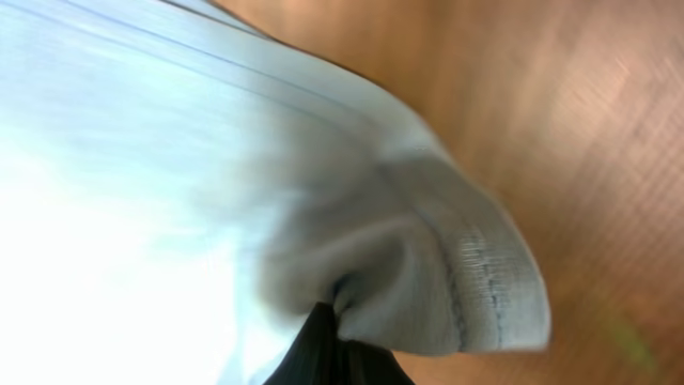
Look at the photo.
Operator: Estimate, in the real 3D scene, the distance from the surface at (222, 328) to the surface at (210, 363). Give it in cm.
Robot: 2.6 cm
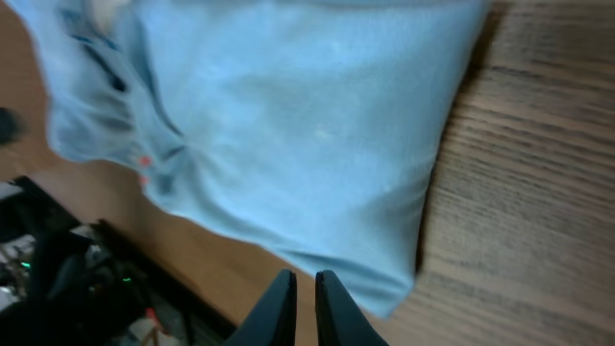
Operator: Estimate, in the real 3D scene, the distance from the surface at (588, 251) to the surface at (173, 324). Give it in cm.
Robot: 40.7 cm
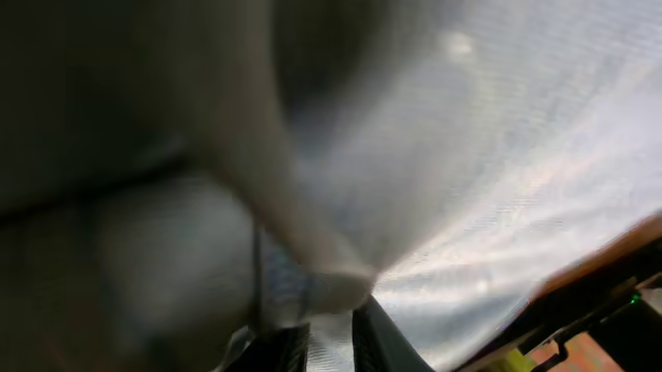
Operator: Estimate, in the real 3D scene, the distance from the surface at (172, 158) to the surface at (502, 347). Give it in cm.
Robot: 35.1 cm
